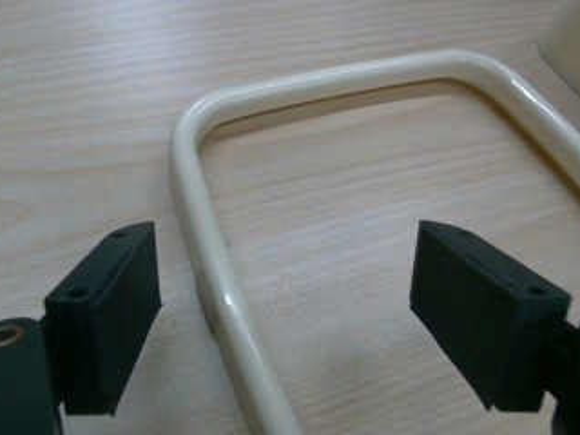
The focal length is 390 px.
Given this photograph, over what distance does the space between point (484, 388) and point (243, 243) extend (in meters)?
0.080

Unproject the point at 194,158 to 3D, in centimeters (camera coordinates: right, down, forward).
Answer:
(-3.3, -2.0, 13.3)

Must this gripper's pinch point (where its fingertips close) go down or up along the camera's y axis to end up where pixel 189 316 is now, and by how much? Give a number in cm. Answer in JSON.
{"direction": "down", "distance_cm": 2.4}

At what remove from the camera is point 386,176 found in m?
0.160

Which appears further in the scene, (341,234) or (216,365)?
(341,234)

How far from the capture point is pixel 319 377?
115mm

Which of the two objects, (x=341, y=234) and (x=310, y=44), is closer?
(x=341, y=234)

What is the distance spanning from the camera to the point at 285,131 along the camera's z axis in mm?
162

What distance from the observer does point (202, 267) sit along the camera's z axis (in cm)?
11.7

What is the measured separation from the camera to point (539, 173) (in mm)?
178

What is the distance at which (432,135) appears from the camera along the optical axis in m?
0.177

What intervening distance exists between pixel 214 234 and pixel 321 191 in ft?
0.160

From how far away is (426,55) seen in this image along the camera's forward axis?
0.611 feet

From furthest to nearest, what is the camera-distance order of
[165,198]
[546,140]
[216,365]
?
[546,140], [165,198], [216,365]

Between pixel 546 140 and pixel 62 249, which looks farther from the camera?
pixel 546 140

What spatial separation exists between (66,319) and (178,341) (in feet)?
0.180

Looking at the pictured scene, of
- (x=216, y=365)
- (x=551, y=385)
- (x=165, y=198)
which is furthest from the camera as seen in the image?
(x=165, y=198)

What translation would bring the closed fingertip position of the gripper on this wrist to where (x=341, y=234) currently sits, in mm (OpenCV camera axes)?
(18, 0, 30)

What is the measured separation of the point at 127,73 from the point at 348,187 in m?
0.103

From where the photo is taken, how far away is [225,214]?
13.6 centimetres

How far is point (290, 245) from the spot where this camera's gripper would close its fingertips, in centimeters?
2.3

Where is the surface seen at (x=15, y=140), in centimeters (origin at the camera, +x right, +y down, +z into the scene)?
(-9.9, -2.8, 13.2)

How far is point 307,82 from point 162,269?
0.097m

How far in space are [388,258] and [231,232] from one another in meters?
0.056

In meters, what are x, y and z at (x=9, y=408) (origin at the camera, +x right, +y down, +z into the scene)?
(-0.035, 0.024, 0.046)

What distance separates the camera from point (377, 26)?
21.2 cm

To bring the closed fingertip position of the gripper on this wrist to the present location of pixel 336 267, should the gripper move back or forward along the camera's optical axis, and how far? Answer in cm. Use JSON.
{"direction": "forward", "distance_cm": 2.2}
